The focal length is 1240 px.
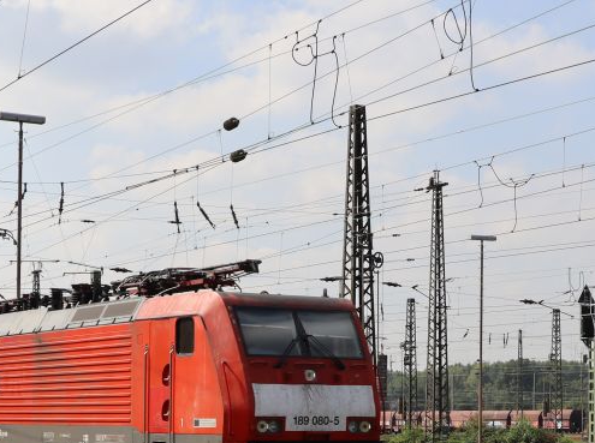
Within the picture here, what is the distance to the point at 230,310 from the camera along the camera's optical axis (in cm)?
1708

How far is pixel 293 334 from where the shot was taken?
58.2 ft

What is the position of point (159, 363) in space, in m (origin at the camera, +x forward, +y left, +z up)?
(17.97, 2.02, -2.07)

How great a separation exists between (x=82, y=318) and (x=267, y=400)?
14.9 feet

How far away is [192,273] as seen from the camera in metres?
19.0

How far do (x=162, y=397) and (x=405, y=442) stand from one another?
3257cm

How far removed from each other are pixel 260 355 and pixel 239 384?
23.8 inches

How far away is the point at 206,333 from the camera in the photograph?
56.2ft

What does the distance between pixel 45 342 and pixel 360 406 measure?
6.12 meters

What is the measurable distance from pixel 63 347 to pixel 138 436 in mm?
2983

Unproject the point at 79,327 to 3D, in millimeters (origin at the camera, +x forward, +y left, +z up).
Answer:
(20121, 3548, -1726)

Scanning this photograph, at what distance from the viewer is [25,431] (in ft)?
70.6

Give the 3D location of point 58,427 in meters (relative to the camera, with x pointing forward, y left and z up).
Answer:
(20.48, 4.00, -3.45)

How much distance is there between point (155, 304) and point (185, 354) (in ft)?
4.32

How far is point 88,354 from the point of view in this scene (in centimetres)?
1975

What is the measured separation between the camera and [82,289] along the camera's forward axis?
837 inches

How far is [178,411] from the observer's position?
17425mm

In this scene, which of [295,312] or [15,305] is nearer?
[295,312]

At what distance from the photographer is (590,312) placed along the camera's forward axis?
1473 inches
